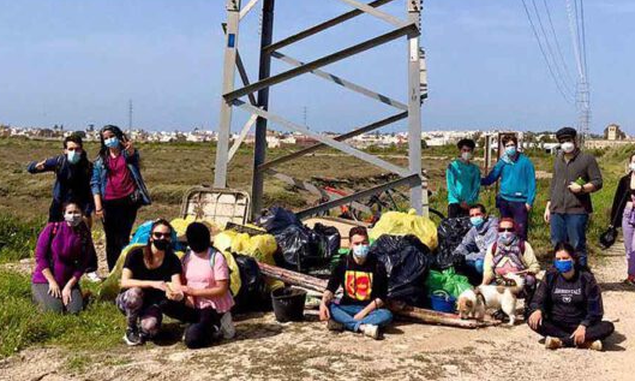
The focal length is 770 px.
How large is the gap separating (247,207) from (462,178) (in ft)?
8.12

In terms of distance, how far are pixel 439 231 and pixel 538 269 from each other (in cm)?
172

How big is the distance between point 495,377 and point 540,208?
11.7 metres

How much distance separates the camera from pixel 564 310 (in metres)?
5.89

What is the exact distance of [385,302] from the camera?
6.17 meters

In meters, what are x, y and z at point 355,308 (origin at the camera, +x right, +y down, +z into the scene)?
(0.30, 0.93, 6.02)

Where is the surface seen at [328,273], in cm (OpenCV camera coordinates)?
(10, 80, 738)

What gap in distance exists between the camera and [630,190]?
8192 millimetres

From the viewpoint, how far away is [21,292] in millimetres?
6956

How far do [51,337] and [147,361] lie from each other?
3.49ft

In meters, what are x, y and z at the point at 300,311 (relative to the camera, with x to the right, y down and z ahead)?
(-0.14, 1.01, 6.37)

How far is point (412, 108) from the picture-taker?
27.5ft

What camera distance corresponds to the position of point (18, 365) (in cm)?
528

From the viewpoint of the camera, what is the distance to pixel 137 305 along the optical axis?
18.4 ft

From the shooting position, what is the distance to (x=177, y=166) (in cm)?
3891

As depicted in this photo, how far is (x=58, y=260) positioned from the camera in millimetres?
6382

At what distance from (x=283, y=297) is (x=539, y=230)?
6715 mm

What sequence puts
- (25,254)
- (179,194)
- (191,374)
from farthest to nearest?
(179,194)
(25,254)
(191,374)

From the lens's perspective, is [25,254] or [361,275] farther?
[25,254]

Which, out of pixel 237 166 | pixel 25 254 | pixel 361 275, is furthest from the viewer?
pixel 237 166

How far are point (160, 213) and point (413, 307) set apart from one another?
1367 centimetres

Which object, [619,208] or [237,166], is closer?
[619,208]

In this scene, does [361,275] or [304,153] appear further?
[304,153]
